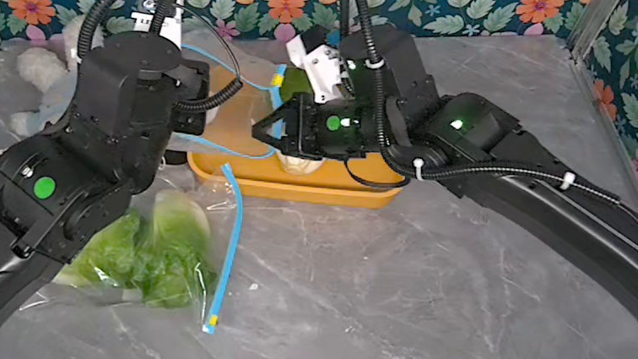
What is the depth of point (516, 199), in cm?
49.8
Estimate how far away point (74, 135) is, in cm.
46.8
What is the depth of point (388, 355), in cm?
85.7
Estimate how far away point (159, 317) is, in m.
0.895
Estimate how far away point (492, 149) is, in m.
0.518
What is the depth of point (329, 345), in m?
0.869
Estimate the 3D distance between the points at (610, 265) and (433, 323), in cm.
46.8
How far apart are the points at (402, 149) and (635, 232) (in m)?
0.184
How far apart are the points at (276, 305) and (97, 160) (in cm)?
53.0
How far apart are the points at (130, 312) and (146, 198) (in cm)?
16.4
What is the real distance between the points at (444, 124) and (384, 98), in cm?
5.7
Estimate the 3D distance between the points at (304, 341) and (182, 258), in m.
0.212
